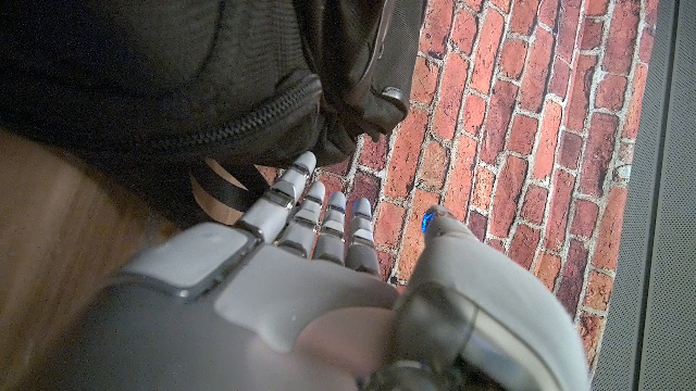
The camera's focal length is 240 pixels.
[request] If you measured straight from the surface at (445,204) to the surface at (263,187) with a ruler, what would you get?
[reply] Around 15.6 in.
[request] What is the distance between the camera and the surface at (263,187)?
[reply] Roughly 11.4 in.
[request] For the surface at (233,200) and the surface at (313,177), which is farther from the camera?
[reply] I'd go with the surface at (313,177).
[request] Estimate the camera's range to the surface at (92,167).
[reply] Close to 5.3 in.
